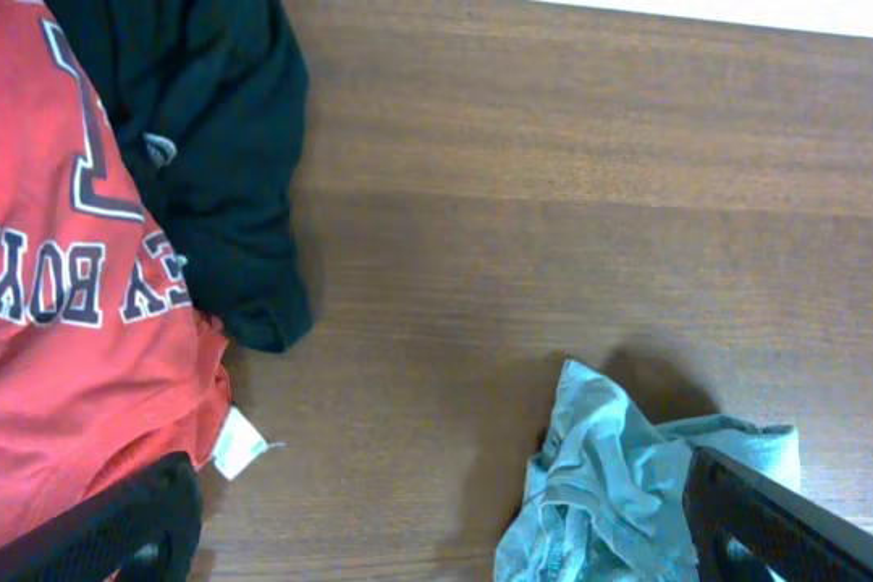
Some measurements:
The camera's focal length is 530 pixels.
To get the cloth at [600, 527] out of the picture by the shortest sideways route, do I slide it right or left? right
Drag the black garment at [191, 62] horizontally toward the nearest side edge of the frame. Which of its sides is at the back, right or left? right
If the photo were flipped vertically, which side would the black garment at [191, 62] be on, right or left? left
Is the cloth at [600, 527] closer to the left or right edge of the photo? right
